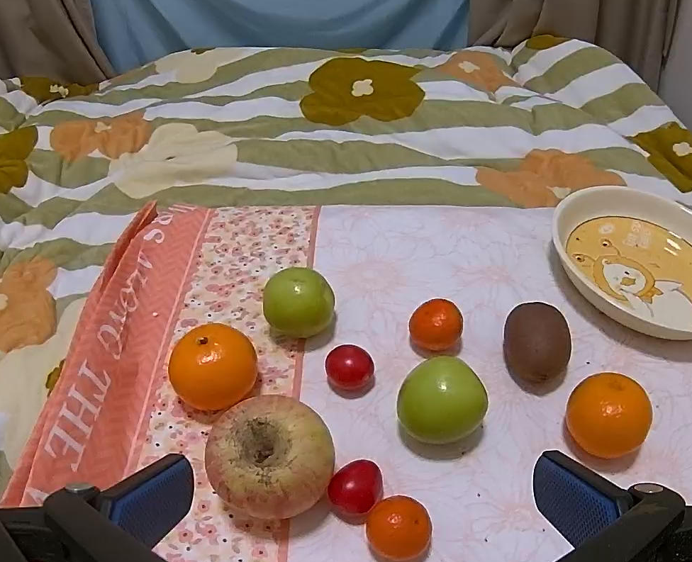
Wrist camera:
Would you say the point at x=244, y=97 or the point at x=416, y=464 is farther from the camera?
Answer: The point at x=244, y=97 is further.
Would you say the point at x=584, y=55 or the point at x=447, y=336 is farther from the camera?
Answer: The point at x=584, y=55 is further.
Would you say the point at x=659, y=108 or the point at x=420, y=196 is farther from the camera?
Answer: The point at x=659, y=108 is further.
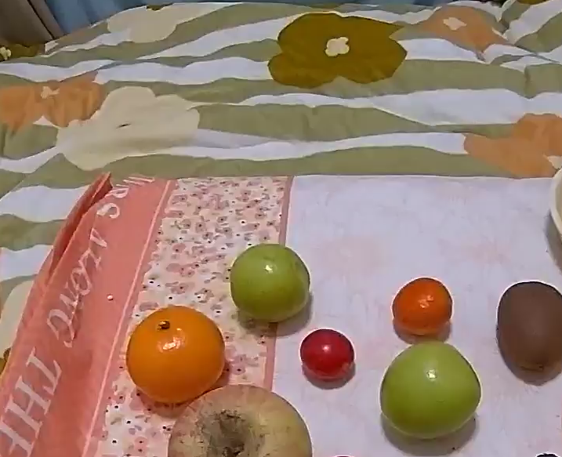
Would you say the point at x=183, y=278 or the point at x=246, y=132 is farther from the camera?
Answer: The point at x=246, y=132 is further.
Would you say the point at x=79, y=14 or the point at x=250, y=201 is farther from the camera?
Answer: The point at x=79, y=14 is further.
Would you say the point at x=10, y=455 or the point at x=433, y=249 is farther from the camera?
Answer: The point at x=433, y=249 is further.
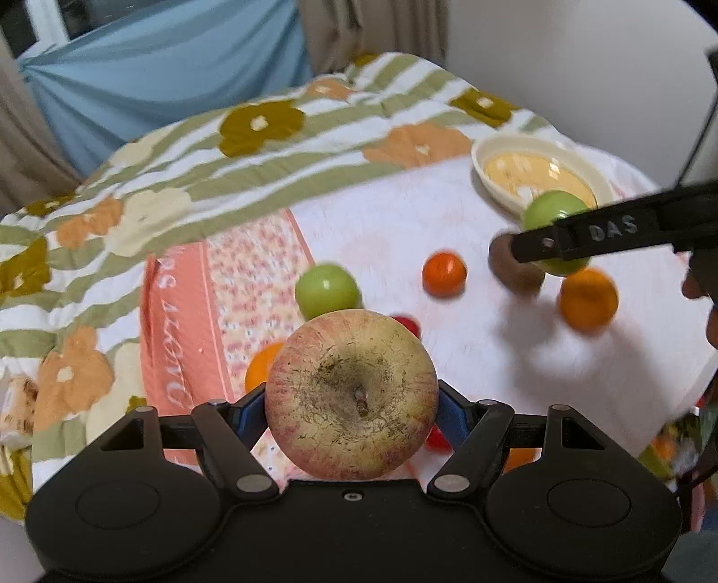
Would you say the point at x=137, y=124 or the point at x=482, y=221 is farther from the camera?
Answer: The point at x=137, y=124 is further.
Would you say the point at x=487, y=269 or the point at x=445, y=169 is farther from the camera?
Answer: The point at x=445, y=169 is further.
Would you say the point at x=230, y=244 or the point at x=386, y=492 is farther from the camera?
Answer: The point at x=230, y=244 is further.
